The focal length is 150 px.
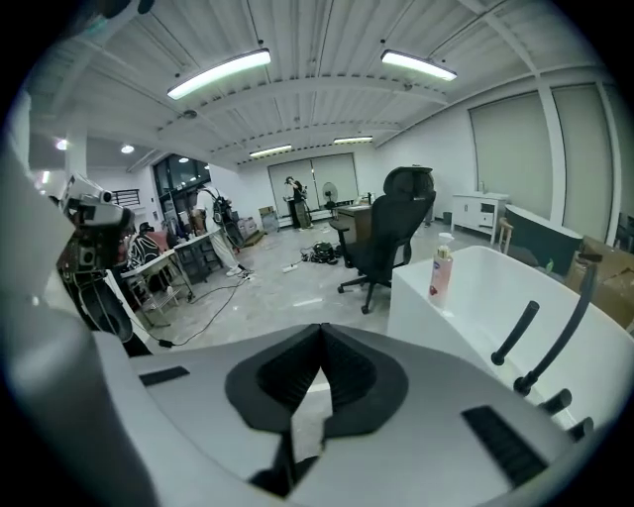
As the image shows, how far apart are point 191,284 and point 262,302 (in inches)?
74.19

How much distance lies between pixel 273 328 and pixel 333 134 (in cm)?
484.8

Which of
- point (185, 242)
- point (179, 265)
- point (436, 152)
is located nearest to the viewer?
point (179, 265)

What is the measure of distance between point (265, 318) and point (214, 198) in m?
1.953

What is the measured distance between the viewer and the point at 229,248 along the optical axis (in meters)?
2.288

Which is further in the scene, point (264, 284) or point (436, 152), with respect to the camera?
point (436, 152)

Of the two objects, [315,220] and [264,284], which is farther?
[315,220]

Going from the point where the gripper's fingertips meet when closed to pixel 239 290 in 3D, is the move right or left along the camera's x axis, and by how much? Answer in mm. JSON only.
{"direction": "left", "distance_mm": 1084}

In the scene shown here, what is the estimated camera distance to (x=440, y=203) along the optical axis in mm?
2984

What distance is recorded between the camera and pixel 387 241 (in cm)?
89.4

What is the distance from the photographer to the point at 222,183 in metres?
4.714

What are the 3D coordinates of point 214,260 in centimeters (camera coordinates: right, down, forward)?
(-229.9, 17.5, 290.5)

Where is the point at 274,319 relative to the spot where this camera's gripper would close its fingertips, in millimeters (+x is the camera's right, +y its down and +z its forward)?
(-404, 567, 1193)

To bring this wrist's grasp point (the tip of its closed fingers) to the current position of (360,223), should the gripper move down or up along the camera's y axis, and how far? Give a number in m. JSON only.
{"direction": "up", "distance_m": 0.398}

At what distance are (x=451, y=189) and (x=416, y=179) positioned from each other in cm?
328.9

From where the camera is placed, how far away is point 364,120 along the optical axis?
3.092 m

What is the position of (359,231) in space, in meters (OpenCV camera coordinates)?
(0.469, -0.255, 1.707)

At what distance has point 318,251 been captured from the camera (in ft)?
7.746

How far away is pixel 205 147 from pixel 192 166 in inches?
123.02

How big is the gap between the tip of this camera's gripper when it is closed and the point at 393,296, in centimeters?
77.1

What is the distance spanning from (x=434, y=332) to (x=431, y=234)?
2.771 meters

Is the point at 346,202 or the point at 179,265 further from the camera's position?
the point at 346,202

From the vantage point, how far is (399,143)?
3709 millimetres

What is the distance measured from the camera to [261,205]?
17.102 feet

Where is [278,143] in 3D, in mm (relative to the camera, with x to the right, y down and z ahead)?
(-1137, -3119, 3613)

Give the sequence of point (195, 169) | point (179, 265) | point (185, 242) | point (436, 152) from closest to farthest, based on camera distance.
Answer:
point (179, 265)
point (185, 242)
point (436, 152)
point (195, 169)

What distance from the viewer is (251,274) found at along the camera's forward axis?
2.275 meters
